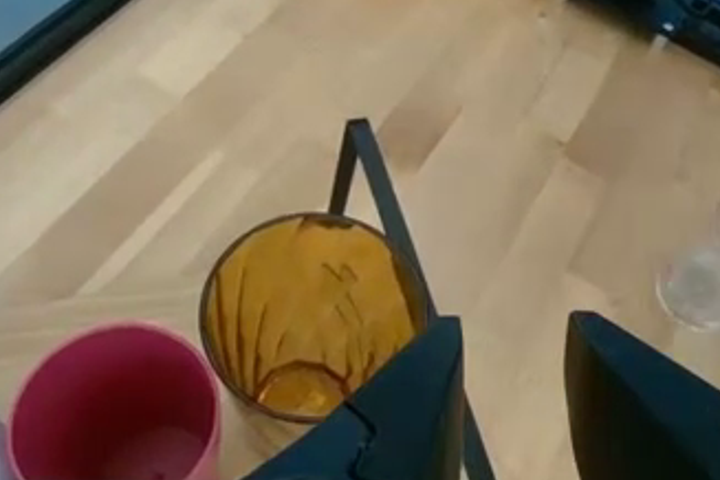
From the camera's view, can you rule out the amber tumbler being to the right of the red cup? -> no
Which one, the red cup or the amber tumbler, is not the leftmost of the two? -> the amber tumbler
Scanning upward from the bottom edge of the image, which of the amber tumbler or the red cup do you hit first? -> the red cup
If a loop walks image rows from top to bottom, which of the red cup or the amber tumbler does it hit first? -> the amber tumbler
